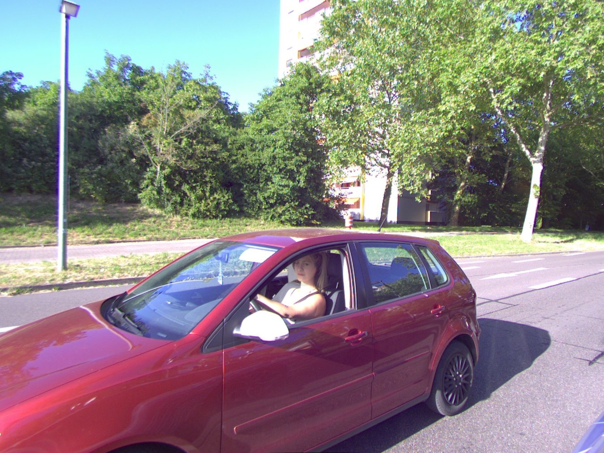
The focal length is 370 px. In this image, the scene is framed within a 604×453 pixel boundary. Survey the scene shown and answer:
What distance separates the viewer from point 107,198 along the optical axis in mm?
19194

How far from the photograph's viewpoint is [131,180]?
64.2ft

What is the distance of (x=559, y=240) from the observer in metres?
24.5

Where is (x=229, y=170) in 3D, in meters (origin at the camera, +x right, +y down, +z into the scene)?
(-4.20, -3.17, 21.96)

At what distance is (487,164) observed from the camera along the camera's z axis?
4049 cm

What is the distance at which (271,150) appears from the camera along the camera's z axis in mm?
22877

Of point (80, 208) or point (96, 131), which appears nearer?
point (80, 208)

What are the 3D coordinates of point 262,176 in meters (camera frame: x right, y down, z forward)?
(-2.34, -2.89, 22.39)

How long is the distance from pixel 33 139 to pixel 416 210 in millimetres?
39859

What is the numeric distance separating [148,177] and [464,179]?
27853 mm

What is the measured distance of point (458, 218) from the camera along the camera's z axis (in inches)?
1383

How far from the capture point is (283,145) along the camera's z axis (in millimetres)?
22656

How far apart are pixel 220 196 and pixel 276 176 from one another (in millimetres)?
3621

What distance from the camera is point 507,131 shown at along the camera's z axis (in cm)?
2705

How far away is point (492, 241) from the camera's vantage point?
19952 millimetres

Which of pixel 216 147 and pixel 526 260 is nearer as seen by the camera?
pixel 526 260

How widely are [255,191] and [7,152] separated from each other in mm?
11793

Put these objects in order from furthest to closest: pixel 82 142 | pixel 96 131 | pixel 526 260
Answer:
pixel 96 131 → pixel 82 142 → pixel 526 260

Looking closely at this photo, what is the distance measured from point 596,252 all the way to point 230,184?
21.9m

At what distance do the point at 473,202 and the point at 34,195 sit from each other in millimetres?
35760

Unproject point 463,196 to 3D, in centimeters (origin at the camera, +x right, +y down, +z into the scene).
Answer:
(1642, -297, 3740)

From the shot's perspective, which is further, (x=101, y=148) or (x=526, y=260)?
(x=101, y=148)

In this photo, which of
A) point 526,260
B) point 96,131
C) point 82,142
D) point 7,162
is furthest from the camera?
point 96,131
